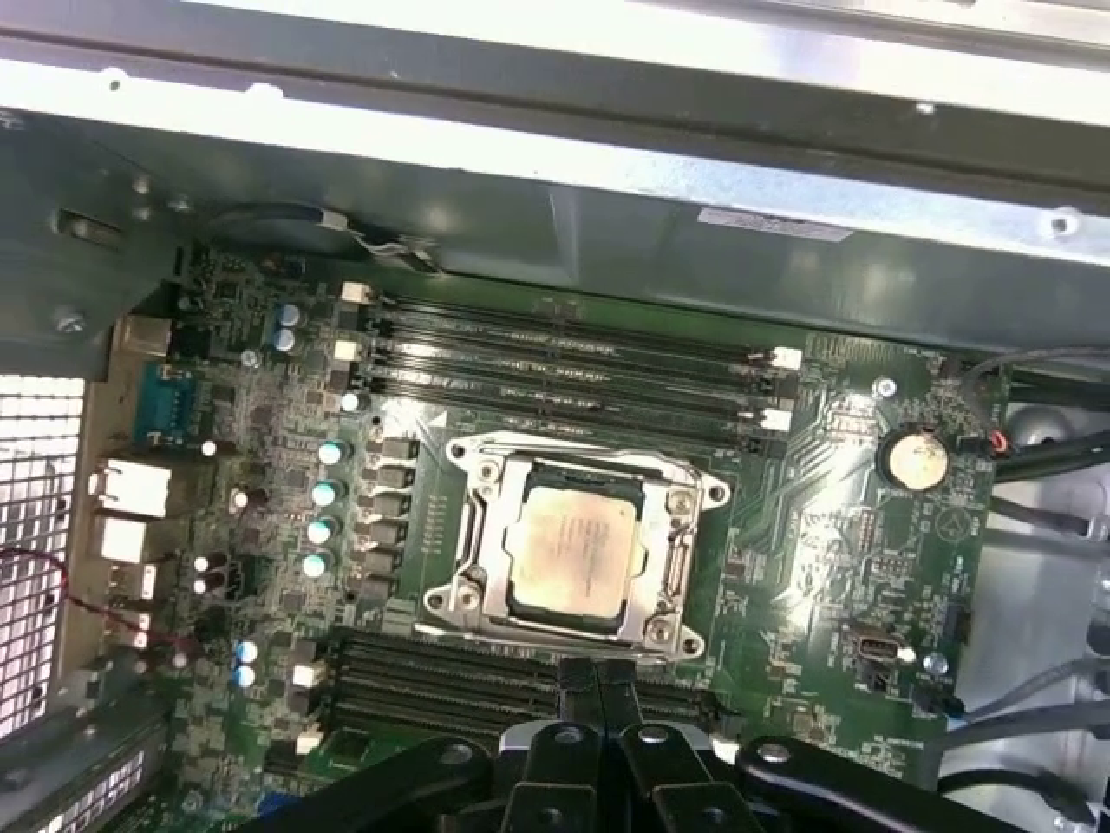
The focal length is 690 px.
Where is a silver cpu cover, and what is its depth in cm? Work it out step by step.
Location: (576, 533)
Endpoints: (459, 531), (691, 564)
Size in pixels = √((691 - 459)² + (564 - 531)²) = 234 px
True size ≈ 8.3 cm
Depth = focal length · true size / size in pixels = 690 · 8.3 / 234 = 24.5 cm
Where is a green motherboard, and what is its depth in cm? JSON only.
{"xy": [829, 585], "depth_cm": 24.6}
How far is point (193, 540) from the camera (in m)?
0.26
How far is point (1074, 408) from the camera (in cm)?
25.4
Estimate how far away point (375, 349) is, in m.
0.24
